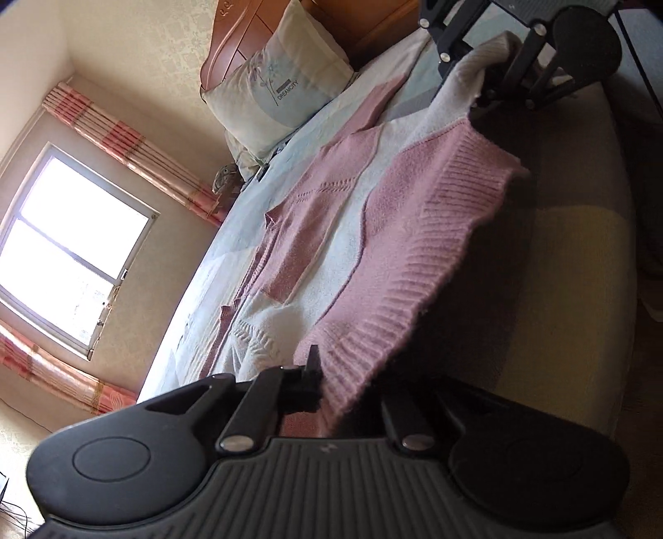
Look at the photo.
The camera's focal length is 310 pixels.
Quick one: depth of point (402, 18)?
about 59.7 cm
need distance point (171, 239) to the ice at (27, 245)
No ice in view, so I can't say.
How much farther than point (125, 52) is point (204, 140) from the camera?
about 85.8 cm
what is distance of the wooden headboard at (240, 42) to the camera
about 99.6 cm
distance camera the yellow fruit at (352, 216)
I don't see the yellow fruit anywhere in the frame.
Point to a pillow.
(277, 86)
